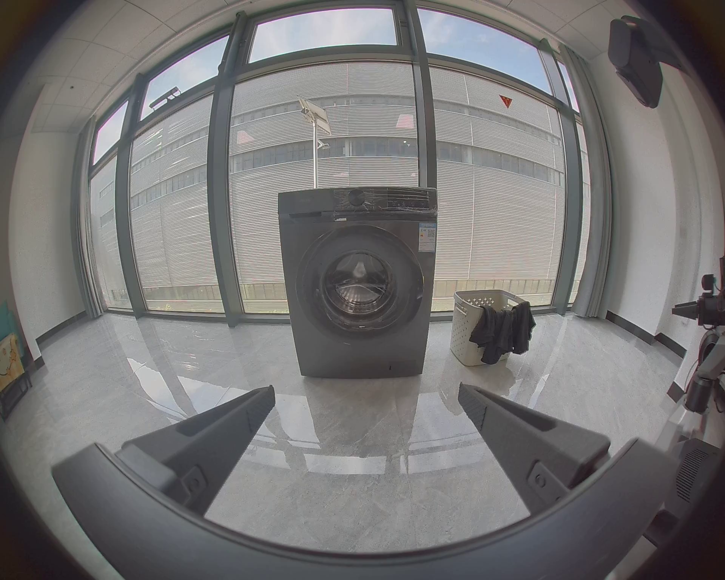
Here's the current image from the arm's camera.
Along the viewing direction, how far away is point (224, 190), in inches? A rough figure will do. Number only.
45
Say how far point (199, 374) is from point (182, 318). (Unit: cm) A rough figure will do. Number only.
103
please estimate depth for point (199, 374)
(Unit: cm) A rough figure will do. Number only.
82
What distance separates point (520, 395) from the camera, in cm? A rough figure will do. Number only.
67
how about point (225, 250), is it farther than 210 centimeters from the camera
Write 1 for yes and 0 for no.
0
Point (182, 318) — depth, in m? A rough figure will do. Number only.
1.43
